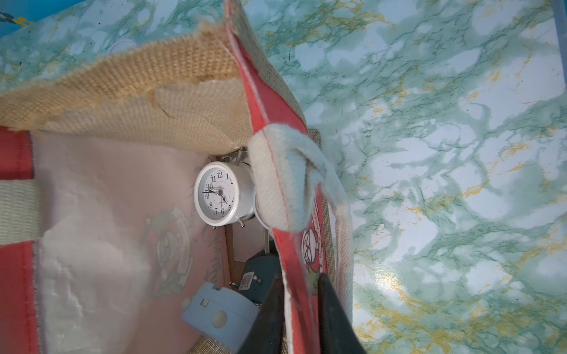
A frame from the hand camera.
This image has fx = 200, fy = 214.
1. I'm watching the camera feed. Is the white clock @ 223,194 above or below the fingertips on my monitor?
above
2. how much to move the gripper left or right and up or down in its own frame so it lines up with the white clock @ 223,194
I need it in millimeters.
left: 99mm, then down: 60mm
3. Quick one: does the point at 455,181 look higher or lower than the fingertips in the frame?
higher
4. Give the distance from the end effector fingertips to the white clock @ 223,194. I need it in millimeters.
approximately 206mm
